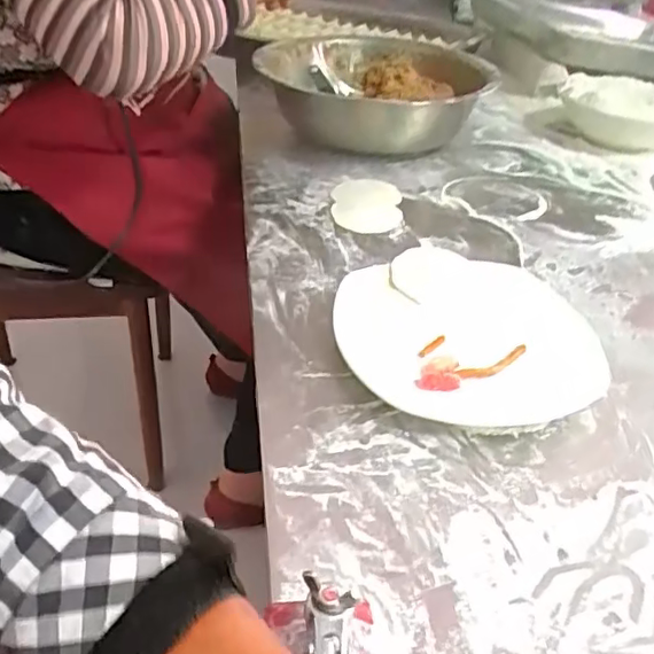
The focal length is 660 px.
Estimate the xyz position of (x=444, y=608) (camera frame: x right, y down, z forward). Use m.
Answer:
(0.057, 0.136, 0.320)

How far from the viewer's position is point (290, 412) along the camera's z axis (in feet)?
1.380

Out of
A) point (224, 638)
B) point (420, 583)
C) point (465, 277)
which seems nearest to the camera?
point (224, 638)

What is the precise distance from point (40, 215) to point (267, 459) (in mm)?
504

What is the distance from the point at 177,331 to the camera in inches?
52.00

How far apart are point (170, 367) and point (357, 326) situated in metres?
0.993

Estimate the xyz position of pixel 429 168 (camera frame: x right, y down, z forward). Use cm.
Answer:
(11.9, -18.5, 77.2)

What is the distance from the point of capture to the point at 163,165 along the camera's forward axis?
31.27 inches

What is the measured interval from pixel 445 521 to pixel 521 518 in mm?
43

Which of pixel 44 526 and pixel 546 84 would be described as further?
pixel 546 84

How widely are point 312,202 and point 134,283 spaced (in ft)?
0.965

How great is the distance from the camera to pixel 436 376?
0.437m

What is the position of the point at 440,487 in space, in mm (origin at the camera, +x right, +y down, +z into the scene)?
(65, 92, 381)

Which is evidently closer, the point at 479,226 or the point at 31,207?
the point at 479,226

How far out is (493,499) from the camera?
37.6 cm

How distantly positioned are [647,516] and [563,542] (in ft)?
0.185

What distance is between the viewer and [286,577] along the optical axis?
13.04 inches

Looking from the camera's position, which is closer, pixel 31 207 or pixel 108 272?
pixel 31 207

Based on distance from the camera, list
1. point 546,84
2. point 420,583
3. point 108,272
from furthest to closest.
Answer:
point 546,84
point 108,272
point 420,583

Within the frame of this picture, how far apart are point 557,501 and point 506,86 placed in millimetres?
800

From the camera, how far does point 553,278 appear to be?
573 millimetres

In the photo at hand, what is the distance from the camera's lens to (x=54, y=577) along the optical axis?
0.204 metres

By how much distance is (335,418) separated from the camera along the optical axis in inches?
16.58
